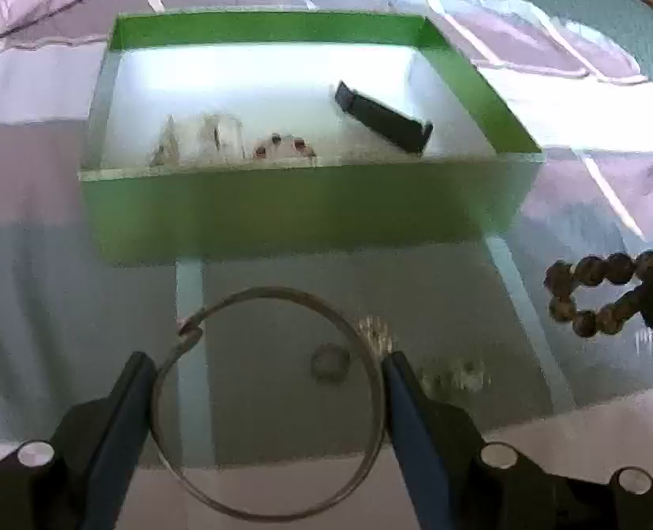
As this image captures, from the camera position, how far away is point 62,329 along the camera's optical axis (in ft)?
0.773

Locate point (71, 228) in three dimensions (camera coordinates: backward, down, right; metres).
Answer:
(-0.279, -0.022, -0.161)

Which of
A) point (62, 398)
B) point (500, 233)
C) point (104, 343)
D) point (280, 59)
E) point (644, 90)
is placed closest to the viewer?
point (62, 398)

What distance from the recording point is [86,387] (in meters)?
0.220

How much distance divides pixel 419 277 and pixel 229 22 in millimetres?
252

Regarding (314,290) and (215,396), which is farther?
(314,290)

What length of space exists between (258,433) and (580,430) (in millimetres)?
186

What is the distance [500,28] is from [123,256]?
59.5 cm

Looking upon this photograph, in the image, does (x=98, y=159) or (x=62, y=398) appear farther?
(x=98, y=159)

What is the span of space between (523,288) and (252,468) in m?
0.207

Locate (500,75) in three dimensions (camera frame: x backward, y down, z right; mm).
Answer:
(-507, -212, 205)

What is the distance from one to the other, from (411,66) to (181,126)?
22.8 cm

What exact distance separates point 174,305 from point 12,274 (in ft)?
0.342

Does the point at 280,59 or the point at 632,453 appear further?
the point at 280,59

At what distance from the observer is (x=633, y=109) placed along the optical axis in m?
0.530

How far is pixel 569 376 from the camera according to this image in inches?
10.71

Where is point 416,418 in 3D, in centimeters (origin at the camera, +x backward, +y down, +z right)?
(-9.4, 3.1, 1.9)

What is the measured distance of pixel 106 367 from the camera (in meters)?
0.229

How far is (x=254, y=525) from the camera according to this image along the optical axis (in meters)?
0.196

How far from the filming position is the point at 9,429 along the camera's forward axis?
19.3 cm

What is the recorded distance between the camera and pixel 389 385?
114 millimetres

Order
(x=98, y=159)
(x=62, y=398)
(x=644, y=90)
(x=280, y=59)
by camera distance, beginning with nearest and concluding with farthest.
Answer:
(x=62, y=398)
(x=98, y=159)
(x=280, y=59)
(x=644, y=90)

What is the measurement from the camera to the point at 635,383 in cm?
27.5
